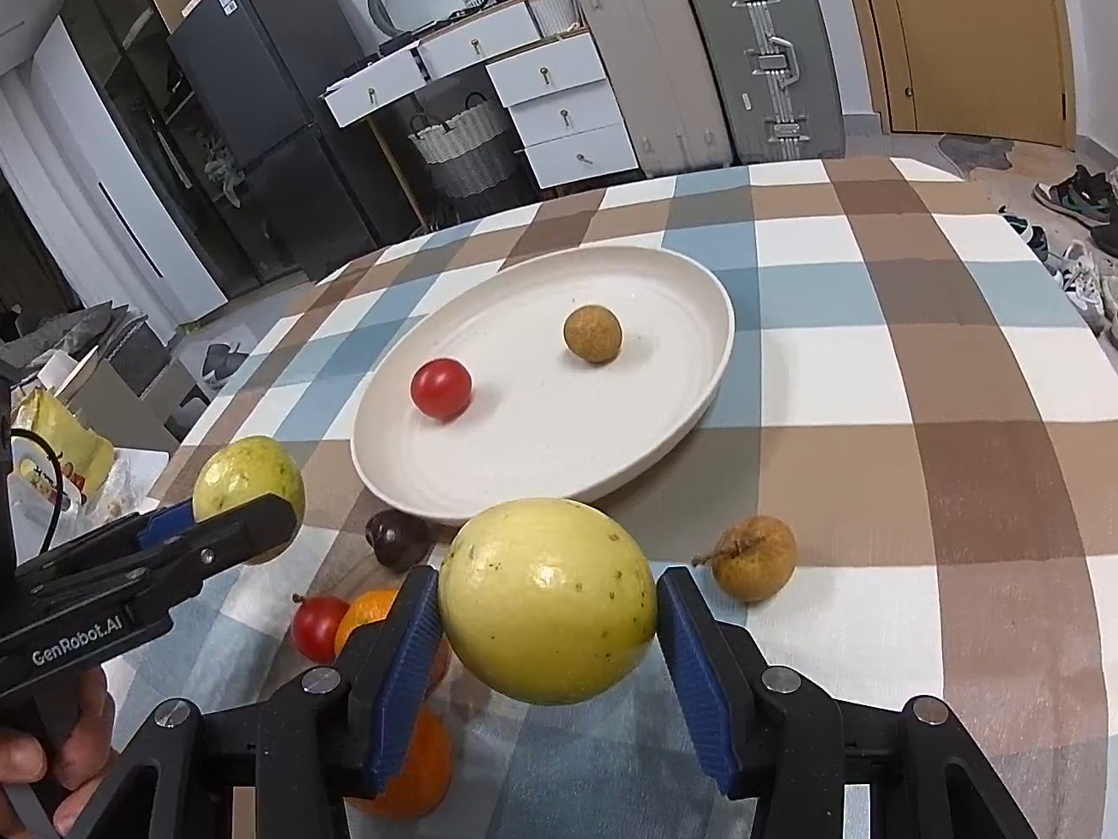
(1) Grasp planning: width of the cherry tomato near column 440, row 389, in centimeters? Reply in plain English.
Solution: In reality, the cherry tomato near column 440, row 389 is 3.1 cm wide.
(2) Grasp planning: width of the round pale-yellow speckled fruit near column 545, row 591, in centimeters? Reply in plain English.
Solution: In reality, the round pale-yellow speckled fruit near column 545, row 591 is 4.6 cm wide.
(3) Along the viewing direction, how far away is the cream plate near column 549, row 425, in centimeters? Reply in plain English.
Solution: In camera coordinates, the cream plate near column 549, row 425 has a depth of 24.5 cm.
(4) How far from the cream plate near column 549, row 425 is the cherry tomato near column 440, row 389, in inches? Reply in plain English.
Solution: Taking depth into account, the cherry tomato near column 440, row 389 and the cream plate near column 549, row 425 are 2.4 in apart.
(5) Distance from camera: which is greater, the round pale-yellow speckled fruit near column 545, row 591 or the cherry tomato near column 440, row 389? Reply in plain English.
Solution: Between the round pale-yellow speckled fruit near column 545, row 591 and the cherry tomato near column 440, row 389, the greater distance from the camera belongs to the cherry tomato.
